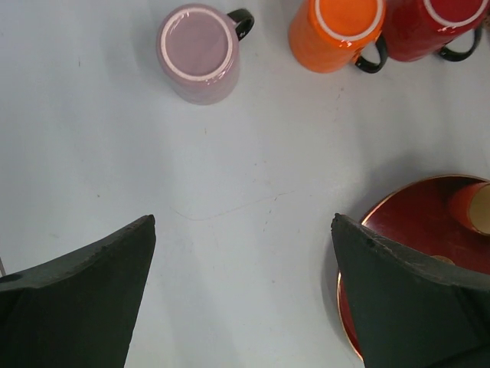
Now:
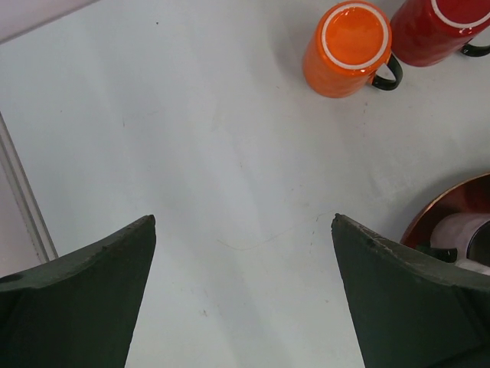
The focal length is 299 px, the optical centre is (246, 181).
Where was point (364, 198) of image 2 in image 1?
[326, 182]
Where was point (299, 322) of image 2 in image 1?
[242, 302]
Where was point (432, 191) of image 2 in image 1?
[390, 186]
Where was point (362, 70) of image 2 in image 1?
[350, 43]
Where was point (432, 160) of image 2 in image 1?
[396, 156]
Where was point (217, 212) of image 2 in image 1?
[170, 175]
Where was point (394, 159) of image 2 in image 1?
[361, 148]
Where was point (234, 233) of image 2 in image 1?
[186, 200]
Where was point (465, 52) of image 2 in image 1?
[443, 54]
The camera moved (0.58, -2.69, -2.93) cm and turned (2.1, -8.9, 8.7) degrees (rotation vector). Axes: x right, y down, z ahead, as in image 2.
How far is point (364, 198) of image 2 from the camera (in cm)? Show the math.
In image 1: (326, 182)
Lens distortion: small
With the camera's turn undone = (326, 182) rotated by (-2.1, 8.9, -8.7) degrees = (378, 177)
Shift in y = 177 - 198 = -21 px
Pixels from centre = 177 - 181 = -4 px
Depth = (focal length · move down - pixels from centre · move ahead) / shift = (299 · (-2.69) - (-4) · (-2.93)) / (-21) = (-804.31 - 11.72) / (-21) = -816.03 / (-21) = 38.9 cm
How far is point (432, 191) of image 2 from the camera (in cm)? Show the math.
In image 1: (390, 186)
Lens distortion: small
With the camera's turn undone = (390, 186) rotated by (-2.1, 8.9, -8.7) degrees = (452, 170)
Shift in y = 170 - 191 = -21 px
Pixels from centre = 170 - 181 = -11 px
Depth = (focal length · move down - pixels from centre · move ahead) / shift = (299 · (-2.69) - (-11) · (-2.93)) / (-21) = (-804.31 - 32.23) / (-21) = -836.54 / (-21) = 39.8 cm
